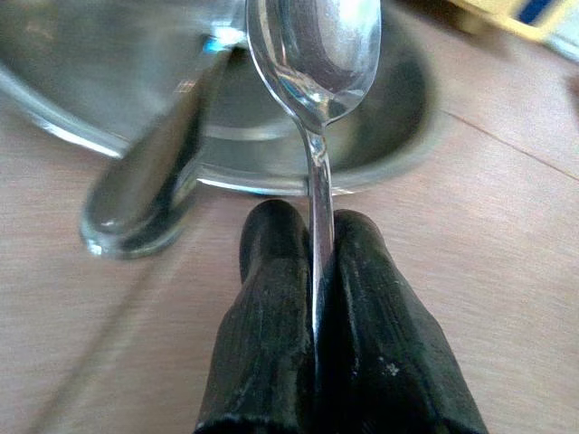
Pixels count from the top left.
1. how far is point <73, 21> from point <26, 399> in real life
133 mm
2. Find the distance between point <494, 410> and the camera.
106 mm
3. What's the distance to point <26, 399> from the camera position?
76 mm
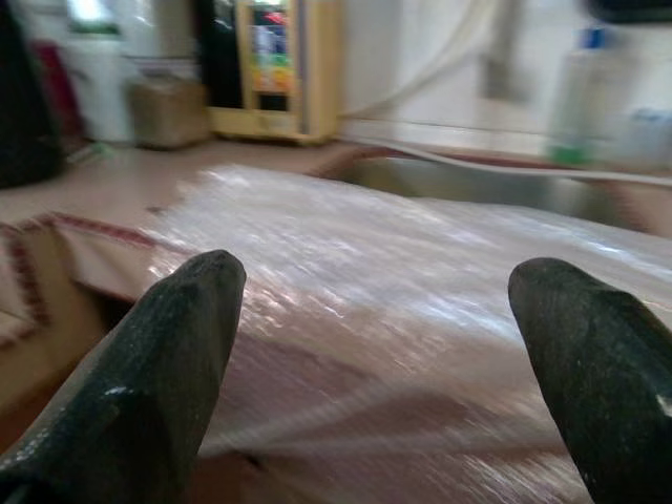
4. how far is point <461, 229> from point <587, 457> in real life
290 mm
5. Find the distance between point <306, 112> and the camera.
695 mm
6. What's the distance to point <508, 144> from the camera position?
745 mm
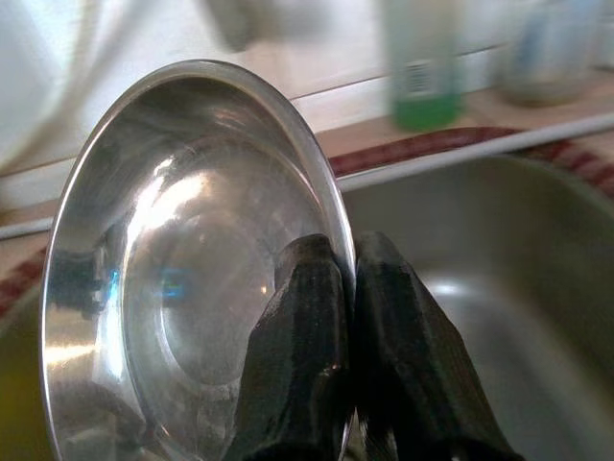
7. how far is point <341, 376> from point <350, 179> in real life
248 mm
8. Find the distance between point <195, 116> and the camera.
145 mm
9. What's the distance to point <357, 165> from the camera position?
305 mm
